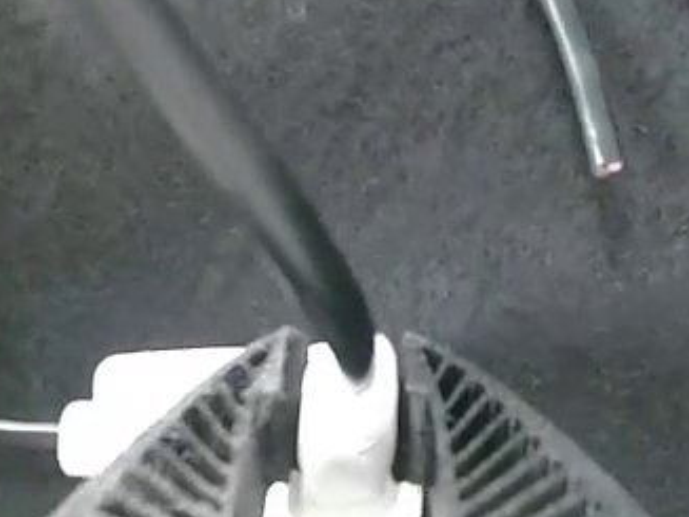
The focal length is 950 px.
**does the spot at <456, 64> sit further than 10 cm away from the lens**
yes

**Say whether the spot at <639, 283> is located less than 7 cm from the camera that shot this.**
no

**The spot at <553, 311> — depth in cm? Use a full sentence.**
Along the camera's viewing axis, the spot at <553, 311> is 14.6 cm out.

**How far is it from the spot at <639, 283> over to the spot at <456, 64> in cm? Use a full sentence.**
Between the spot at <639, 283> and the spot at <456, 64>, the distance is 4.4 cm.

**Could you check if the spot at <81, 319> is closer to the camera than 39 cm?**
yes

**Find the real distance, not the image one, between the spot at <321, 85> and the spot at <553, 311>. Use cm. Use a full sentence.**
A straight line from the spot at <321, 85> to the spot at <553, 311> would be 5.1 cm long.

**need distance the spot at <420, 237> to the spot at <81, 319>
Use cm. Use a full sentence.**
The real-world distance between the spot at <420, 237> and the spot at <81, 319> is approximately 5.9 cm.

